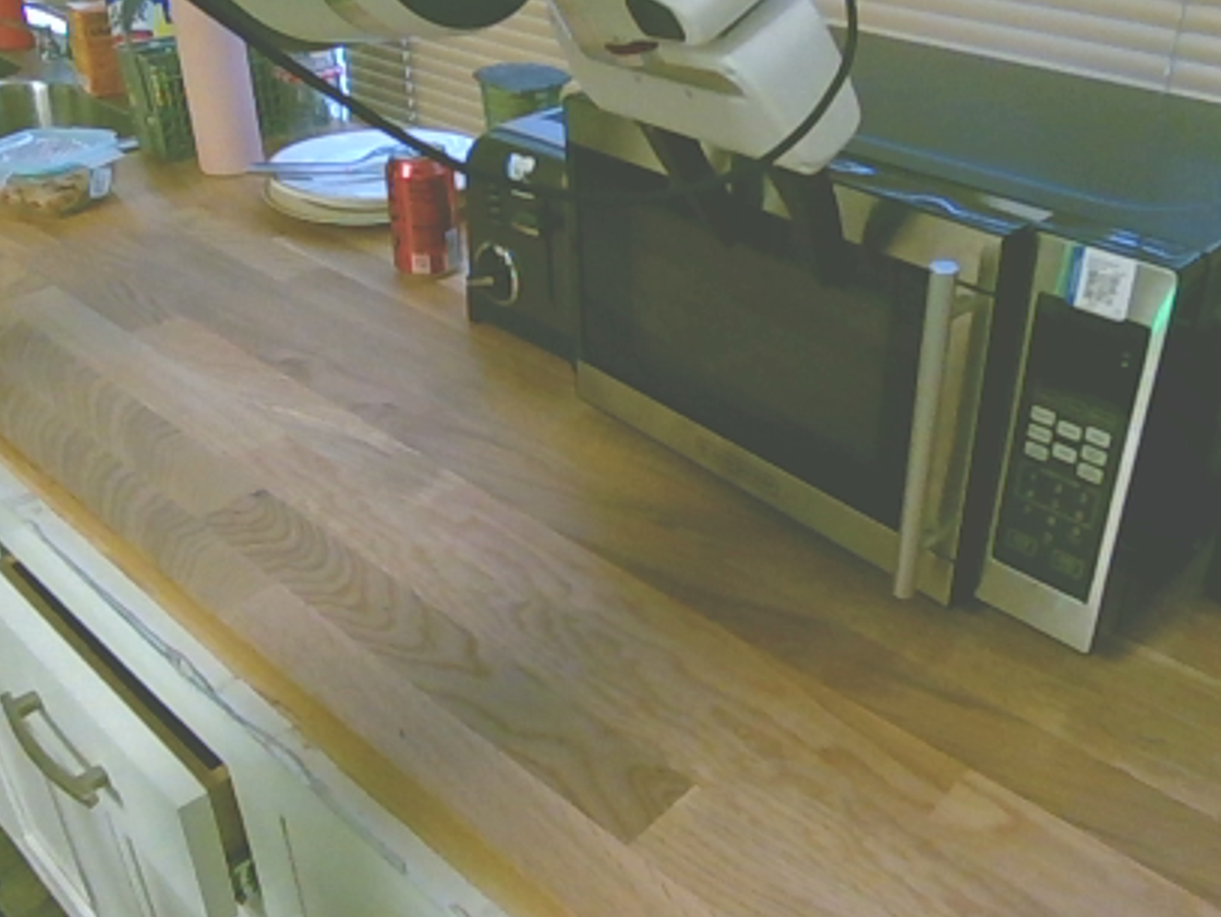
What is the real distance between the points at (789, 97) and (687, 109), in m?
0.09
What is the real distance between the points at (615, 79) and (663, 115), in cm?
3.7
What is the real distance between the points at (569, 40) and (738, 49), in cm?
16.7
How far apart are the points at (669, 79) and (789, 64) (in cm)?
9.1
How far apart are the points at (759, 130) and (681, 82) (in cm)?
5.3
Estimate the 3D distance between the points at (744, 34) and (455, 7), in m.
0.12
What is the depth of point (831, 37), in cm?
51.1
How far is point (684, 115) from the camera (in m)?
0.59
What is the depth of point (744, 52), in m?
0.50
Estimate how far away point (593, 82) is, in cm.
65.3
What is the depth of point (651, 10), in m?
0.51
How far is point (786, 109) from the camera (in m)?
0.51
